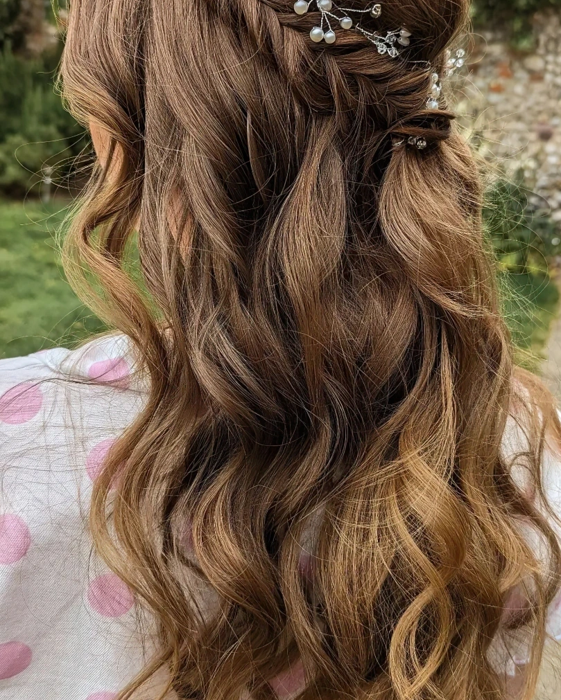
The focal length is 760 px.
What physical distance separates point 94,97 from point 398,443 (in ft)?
1.59

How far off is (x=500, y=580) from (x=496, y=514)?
78 millimetres

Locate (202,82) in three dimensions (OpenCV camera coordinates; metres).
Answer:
(-0.08, -0.26, 0.72)

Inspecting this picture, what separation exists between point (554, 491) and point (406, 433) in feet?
1.02

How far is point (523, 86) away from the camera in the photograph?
19.5ft

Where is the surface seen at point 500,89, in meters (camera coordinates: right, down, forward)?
(1.76, -2.09, 5.99)

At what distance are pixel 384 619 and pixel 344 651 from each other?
2.3 inches

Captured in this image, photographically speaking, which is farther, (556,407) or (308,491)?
(556,407)

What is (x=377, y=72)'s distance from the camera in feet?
2.52

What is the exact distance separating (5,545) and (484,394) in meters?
0.54

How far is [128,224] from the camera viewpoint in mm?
866

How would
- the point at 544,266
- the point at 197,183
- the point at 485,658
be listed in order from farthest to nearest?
the point at 544,266 > the point at 485,658 > the point at 197,183

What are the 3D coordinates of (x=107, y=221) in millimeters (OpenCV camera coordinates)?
(-199, -149, 867)

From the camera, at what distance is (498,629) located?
0.99 meters

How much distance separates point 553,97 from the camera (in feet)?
19.2

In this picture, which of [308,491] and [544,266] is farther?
[544,266]

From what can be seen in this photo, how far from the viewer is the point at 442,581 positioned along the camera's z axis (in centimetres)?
84

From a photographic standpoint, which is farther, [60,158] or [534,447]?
[60,158]

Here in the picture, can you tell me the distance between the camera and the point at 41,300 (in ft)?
14.4

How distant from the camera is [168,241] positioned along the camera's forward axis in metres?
0.76

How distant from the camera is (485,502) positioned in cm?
89

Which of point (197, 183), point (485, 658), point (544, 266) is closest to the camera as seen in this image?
point (197, 183)

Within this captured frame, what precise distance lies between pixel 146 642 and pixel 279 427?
0.27 meters
